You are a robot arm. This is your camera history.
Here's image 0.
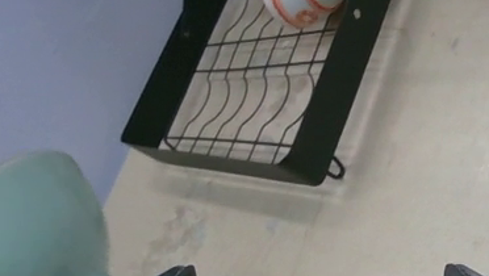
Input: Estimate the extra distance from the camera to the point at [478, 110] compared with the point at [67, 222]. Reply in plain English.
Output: Around 15.2 centimeters, I think.
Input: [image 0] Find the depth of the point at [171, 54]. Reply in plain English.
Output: 71.4 centimeters or so.
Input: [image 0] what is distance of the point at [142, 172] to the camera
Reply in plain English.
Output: Estimated at 76.3 centimeters.
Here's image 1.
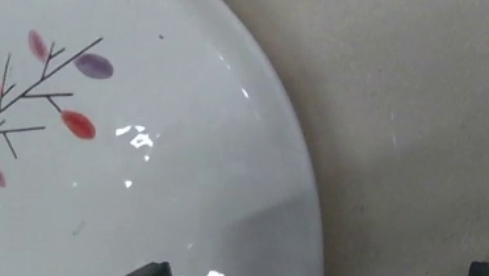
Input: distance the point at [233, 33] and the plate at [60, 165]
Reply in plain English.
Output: roughly 7.4 centimeters
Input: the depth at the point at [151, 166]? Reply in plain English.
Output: 18.3 centimeters.
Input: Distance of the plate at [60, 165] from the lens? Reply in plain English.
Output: About 19.8 centimeters from the camera.
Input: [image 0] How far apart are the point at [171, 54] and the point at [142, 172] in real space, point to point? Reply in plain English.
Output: roughly 16.0 centimeters
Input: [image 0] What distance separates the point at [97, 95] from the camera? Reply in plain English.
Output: Depth: 80.5 centimeters.
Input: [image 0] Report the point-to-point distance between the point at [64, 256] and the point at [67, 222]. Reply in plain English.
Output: 1.5 centimeters
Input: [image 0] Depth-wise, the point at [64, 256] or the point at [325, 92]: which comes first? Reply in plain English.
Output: The point at [64, 256] sits closer.
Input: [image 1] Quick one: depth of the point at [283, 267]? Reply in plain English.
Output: Around 17.0 centimeters.
